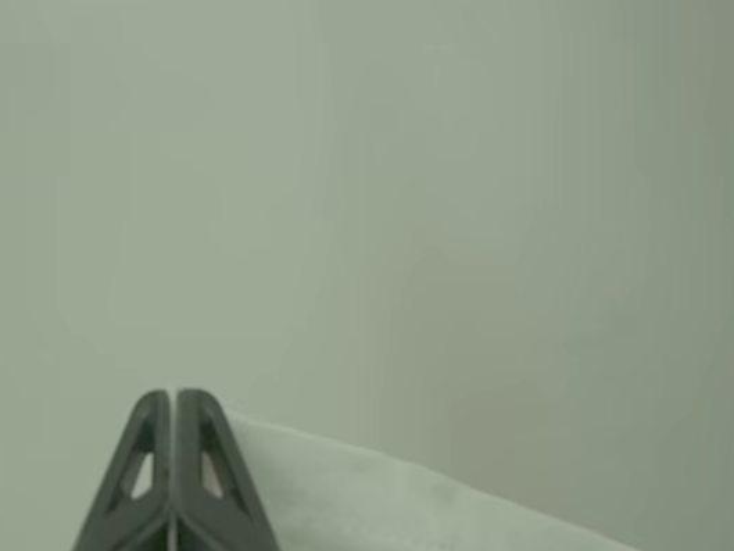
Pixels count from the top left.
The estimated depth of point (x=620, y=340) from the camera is 23.4 inches.
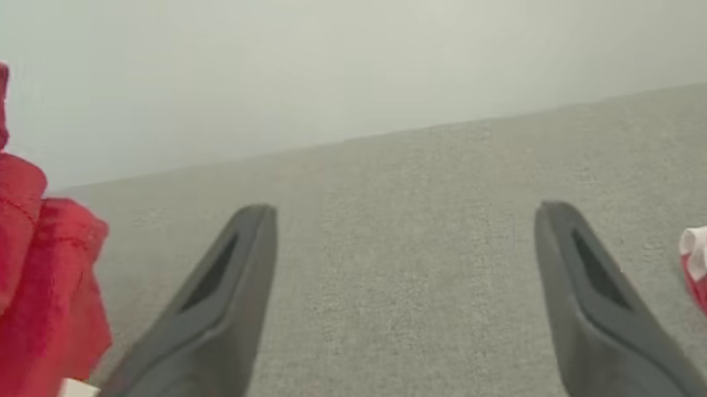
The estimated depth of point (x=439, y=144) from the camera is 16.3 inches.
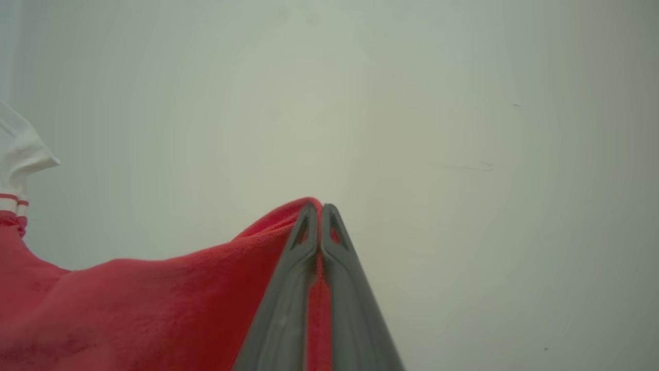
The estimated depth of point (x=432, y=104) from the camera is 17.0 inches.
